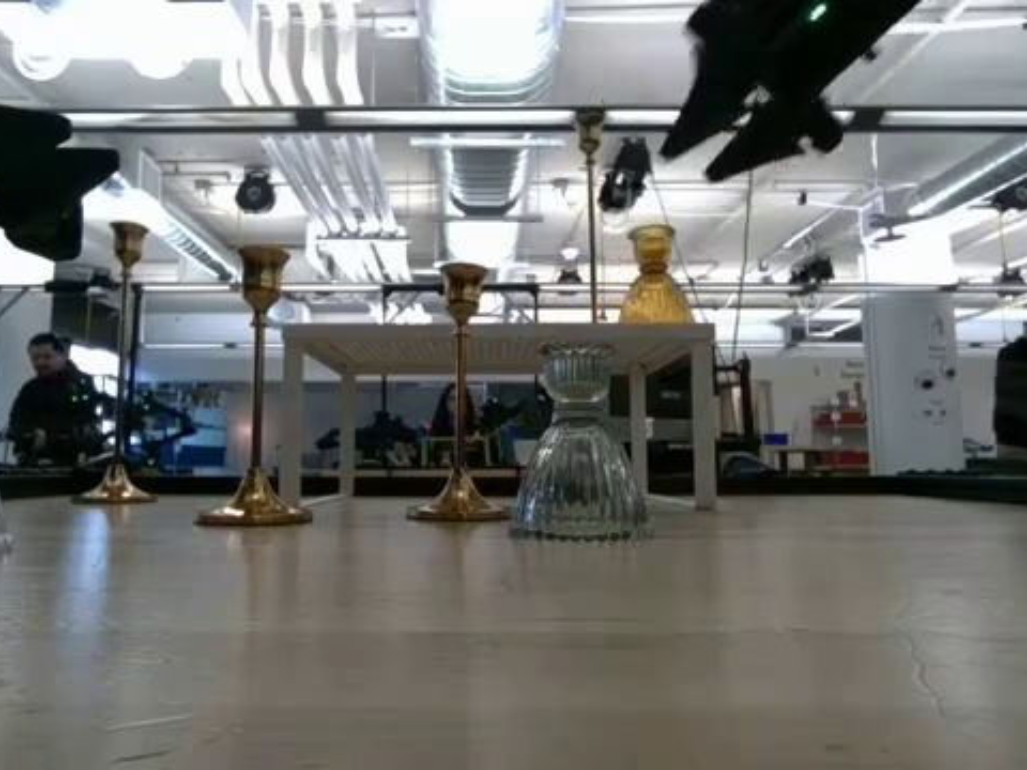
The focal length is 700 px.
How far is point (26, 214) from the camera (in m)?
0.40
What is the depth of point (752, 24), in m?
0.51
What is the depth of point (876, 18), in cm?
46.4
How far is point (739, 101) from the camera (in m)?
0.48
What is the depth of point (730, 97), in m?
0.47
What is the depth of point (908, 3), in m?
0.46
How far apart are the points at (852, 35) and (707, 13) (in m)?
0.10
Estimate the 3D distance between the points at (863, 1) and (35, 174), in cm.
53.6
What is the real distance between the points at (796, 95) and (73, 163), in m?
0.50
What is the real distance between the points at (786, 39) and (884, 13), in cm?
5.9
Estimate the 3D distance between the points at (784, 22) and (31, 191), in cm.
50.5
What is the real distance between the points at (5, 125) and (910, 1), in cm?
54.6
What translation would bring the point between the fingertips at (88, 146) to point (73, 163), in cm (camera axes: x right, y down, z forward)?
-2.1, 0.1, 2.4
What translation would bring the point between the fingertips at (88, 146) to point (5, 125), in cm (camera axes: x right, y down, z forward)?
-2.7, -0.1, -2.7
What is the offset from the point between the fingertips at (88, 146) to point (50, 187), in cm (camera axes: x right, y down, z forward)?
-3.7, 1.4, 2.8
